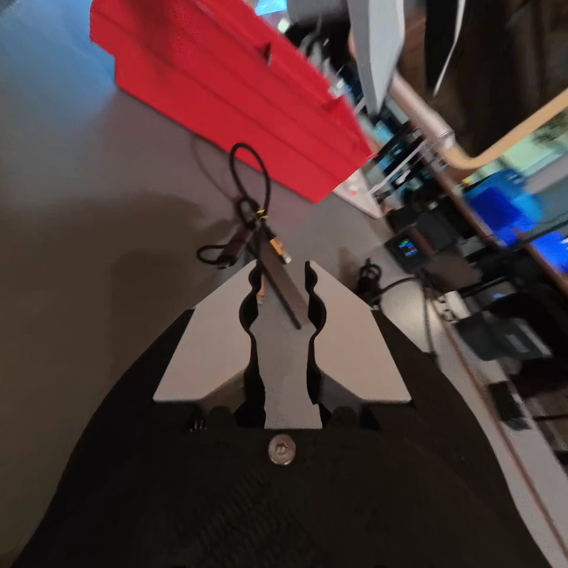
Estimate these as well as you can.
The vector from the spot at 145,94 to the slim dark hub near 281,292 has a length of 24 centimeters.
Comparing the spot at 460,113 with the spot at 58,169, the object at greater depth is the spot at 460,113.
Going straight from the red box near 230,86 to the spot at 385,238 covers 37 centimeters.
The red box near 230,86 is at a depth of 23 centimeters.
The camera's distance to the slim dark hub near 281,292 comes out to 22 centimeters.
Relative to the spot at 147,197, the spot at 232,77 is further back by 3 centimeters.
